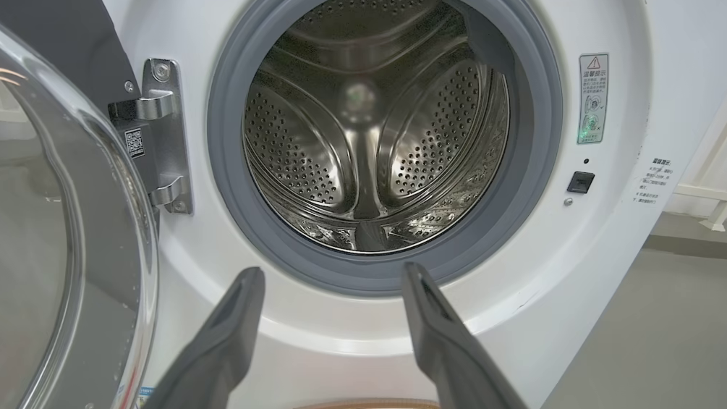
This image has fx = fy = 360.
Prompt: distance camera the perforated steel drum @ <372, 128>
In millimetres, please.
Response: approx. 591 millimetres

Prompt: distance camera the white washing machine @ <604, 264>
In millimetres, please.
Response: approx. 380 millimetres

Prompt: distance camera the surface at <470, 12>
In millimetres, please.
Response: approx. 306 millimetres

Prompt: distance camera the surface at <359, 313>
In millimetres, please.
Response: approx. 405 millimetres

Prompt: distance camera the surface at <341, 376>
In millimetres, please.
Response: approx. 425 millimetres

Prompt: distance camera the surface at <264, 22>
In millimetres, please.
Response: approx. 260 millimetres

